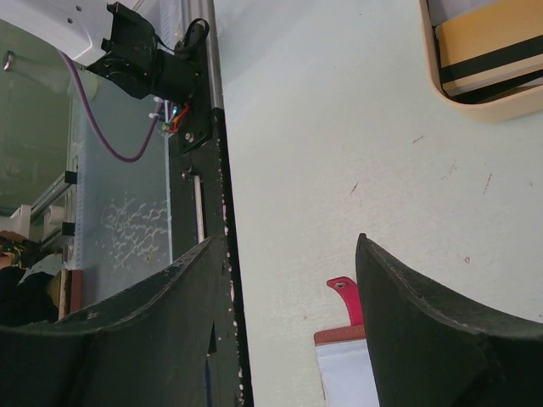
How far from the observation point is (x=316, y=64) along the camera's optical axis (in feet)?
1.29

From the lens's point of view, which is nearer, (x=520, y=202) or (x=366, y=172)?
(x=520, y=202)

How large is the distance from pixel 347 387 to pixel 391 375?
0.805 ft

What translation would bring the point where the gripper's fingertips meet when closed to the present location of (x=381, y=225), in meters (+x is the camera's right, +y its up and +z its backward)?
(0.089, -0.003, -0.163)

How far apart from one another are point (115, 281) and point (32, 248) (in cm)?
41.3

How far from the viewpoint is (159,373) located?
7.9cm

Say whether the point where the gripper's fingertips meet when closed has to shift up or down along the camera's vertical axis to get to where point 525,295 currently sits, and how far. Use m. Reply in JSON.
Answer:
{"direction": "down", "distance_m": 0.044}

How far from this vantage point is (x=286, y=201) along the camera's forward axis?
39.6 cm

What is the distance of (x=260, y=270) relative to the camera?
409mm

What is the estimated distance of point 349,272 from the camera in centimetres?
32.7

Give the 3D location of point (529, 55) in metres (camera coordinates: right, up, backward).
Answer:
(0.166, 0.095, -0.224)

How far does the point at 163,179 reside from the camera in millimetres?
580

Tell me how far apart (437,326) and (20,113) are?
1785 mm

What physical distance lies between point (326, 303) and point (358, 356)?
5.7cm

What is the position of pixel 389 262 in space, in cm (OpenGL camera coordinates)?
(3.7, -1.8, -11.1)

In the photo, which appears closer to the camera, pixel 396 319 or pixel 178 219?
pixel 396 319

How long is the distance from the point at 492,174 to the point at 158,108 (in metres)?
0.52

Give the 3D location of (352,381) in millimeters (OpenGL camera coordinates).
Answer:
(70, -152, -308)

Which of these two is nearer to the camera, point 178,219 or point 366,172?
point 366,172

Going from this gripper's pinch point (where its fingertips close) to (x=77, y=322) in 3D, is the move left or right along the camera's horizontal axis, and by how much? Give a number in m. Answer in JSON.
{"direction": "left", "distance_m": 0.043}

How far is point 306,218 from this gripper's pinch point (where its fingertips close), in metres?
0.23

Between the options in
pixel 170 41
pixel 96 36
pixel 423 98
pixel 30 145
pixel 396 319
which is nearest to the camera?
pixel 396 319

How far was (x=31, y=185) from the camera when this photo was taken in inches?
72.40

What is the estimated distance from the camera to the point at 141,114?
674 millimetres

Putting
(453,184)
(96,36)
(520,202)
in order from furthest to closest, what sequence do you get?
1. (96,36)
2. (453,184)
3. (520,202)

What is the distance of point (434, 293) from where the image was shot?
86mm

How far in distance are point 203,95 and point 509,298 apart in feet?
1.45
